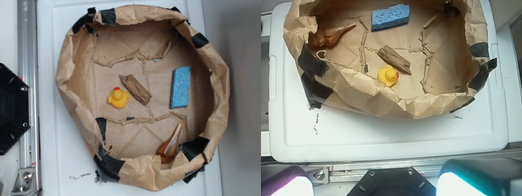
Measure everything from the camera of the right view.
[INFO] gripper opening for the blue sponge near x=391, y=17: 3 centimetres
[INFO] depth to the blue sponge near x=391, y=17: 28 centimetres
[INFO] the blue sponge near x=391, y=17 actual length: 7 centimetres
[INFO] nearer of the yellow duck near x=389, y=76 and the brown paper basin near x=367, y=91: The brown paper basin
